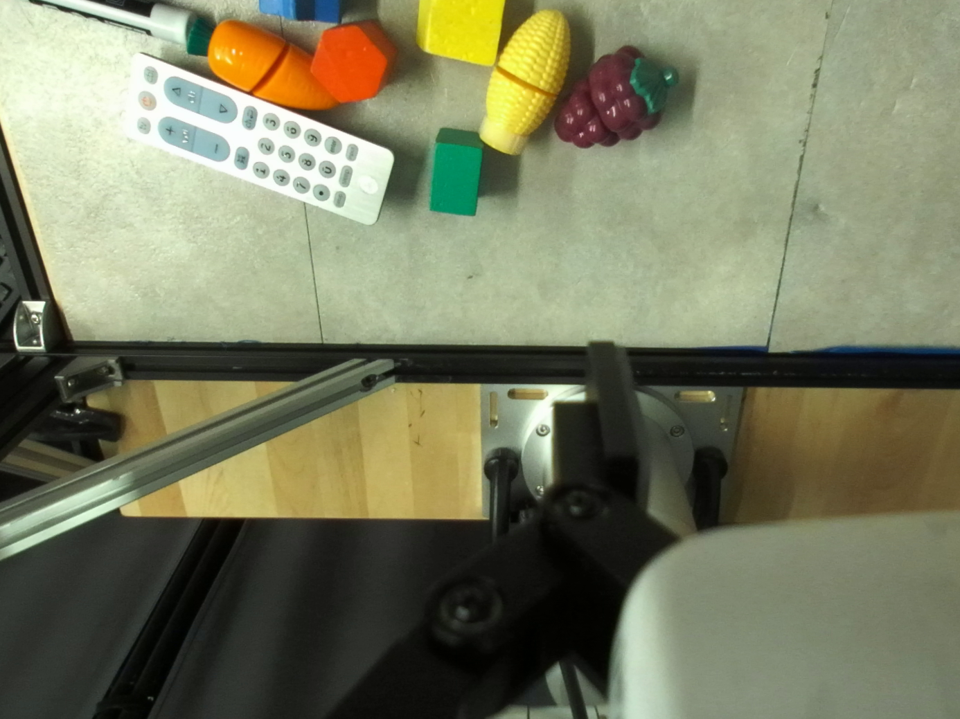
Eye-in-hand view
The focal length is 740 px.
Q: What's the minimum gripper opening that fits around the remote?
[a] 15 centimetres [b] 3 centimetres [c] 9 centimetres [d] 5 centimetres
A: [d]
Q: Report the longest visible dimension of the remote.
[a] 15 centimetres [b] 7 centimetres
A: [a]
